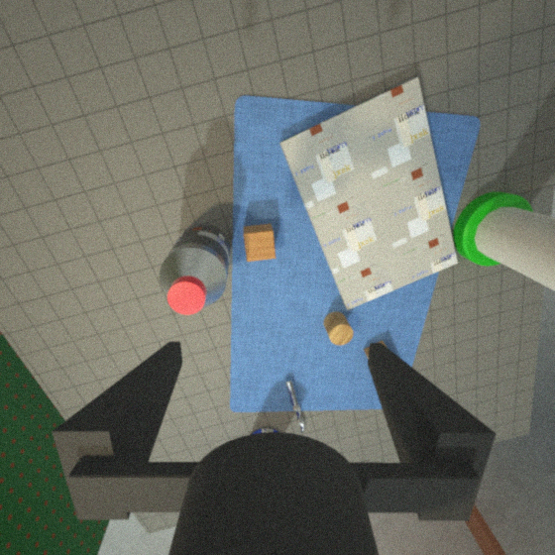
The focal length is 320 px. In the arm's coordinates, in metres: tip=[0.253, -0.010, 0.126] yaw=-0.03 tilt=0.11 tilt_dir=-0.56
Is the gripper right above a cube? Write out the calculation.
Cube: at (259, 242)
Spot straight below the gripper: (260, 251)
Offset right in the picture ≈ 0.000 m
Offset up in the picture ≈ 0.011 m
Picture right, in the arm's axes = (cos(yaw), sin(yaw)) = (cos(-0.03), sin(-0.03)) = (1.000, -0.030)
Picture up, in the arm's axes = (-sin(yaw), cos(yaw)) = (0.030, 1.000)
Move = offset right × picture right + offset up × picture up = 0.000 × (1.000, -0.030) + 0.011 × (0.030, 1.000) = (0.000, 0.011) m
Goal = tip + move = (0.253, -0.010) + (0.000, 0.011) = (0.253, 0.001) m
Length of the move = √(0.000² + 0.011²) = 0.011 m
Lined up (within 0.02 m)? 0.011 < 0.02, so yes
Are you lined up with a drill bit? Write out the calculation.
Drill bit: at (294, 401)
Spot straight below the gripper: (260, 251)
Offset right in the picture ≈ 0.049 m
Offset up in the picture ≈ -0.242 m
Picture right, in the arm's axes = (cos(yaw), sin(yaw)) = (cos(-0.03), sin(-0.03)) = (1.000, -0.030)
Picture up, in the arm's axes = (-sin(yaw), cos(yaw)) = (0.030, 1.000)
Move = offset right × picture right + offset up × picture up = 0.049 × (1.000, -0.030) + (-0.242) × (0.030, 1.000) = (0.042, -0.243) m
Goal = tip + move = (0.253, -0.010) + (0.042, -0.243) = (0.295, -0.253) m
Length of the move = √(0.042² + (-0.243)²) = 0.247 m
Lined up (within 0.02 m)? 0.247 ≥ 0.02, so no
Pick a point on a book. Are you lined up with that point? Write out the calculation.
Book: at (375, 194)
Spot straight below the gripper: (260, 251)
Offset right in the picture ≈ 0.132 m
Offset up in the picture ≈ 0.058 m
Picture right, in the arm's axes = (cos(yaw), sin(yaw)) = (cos(-0.03), sin(-0.03)) = (1.000, -0.030)
Picture up, in the arm's axes = (-sin(yaw), cos(yaw)) = (0.030, 1.000)
Move = offset right × picture right + offset up × picture up = 0.132 × (1.000, -0.030) + 0.058 × (0.030, 1.000) = (0.134, 0.054) m
Goal = tip + move = (0.253, -0.010) + (0.134, 0.054) = (0.387, 0.044) m
Length of the move = √(0.134² + 0.054²) = 0.144 m
Lined up (within 0.02 m)? 0.144 ≥ 0.02, so no
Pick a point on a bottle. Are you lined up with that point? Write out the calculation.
Bottle: at (196, 269)
Spot straight below the gripper: (260, 251)
Offset right in the picture ≈ -0.058 m
Offset up in the picture ≈ 0.011 m, after correcting for the viewing angle (in raw pixels, the point is below the landing spot)
Picture right, in the arm's axes = (cos(yaw), sin(yaw)) = (cos(-0.03), sin(-0.03)) = (1.000, -0.030)
Picture up, in the arm's axes = (-sin(yaw), cos(yaw)) = (0.030, 1.000)
Move = offset right × picture right + offset up × picture up = -0.058 × (1.000, -0.030) + 0.011 × (0.030, 1.000) = (-0.058, 0.013) m
Goal = tip + move = (0.253, -0.010) + (-0.058, 0.013) = (0.195, 0.003) m
Length of the move = √((-0.058)² + 0.013²) = 0.059 m
Lined up (within 0.02 m)? 0.059 ≥ 0.02, so no
